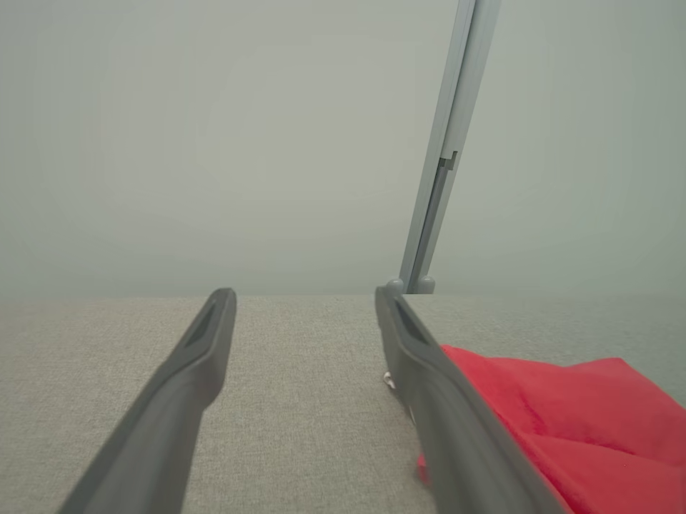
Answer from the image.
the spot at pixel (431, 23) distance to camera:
22.6 inches
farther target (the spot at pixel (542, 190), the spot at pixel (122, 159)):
the spot at pixel (542, 190)
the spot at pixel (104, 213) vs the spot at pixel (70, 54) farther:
the spot at pixel (104, 213)
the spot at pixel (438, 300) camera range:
17.4 inches
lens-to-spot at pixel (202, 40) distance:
19.7 inches
